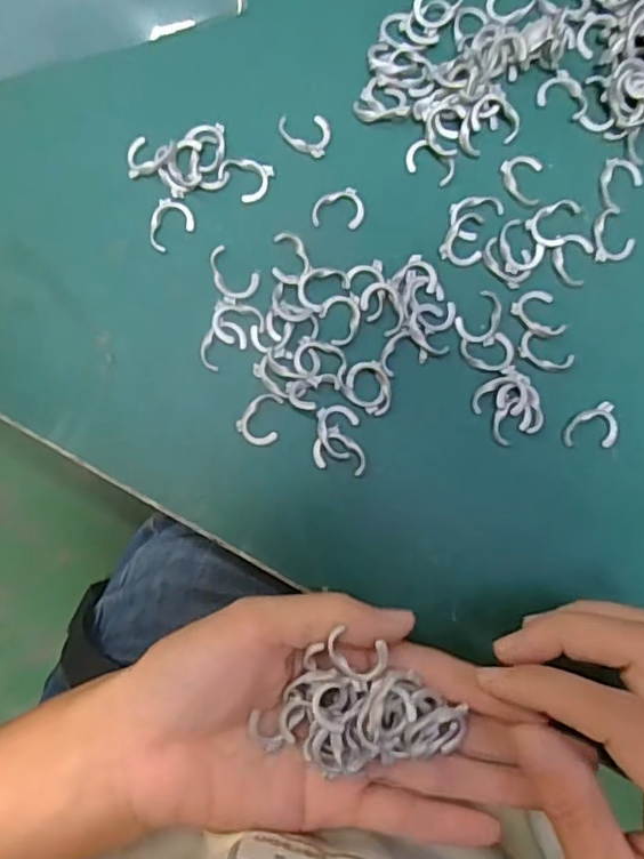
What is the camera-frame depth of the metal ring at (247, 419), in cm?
27.0
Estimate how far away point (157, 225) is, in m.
0.274
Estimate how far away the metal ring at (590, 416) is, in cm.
27.0
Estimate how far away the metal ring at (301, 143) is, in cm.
27.8
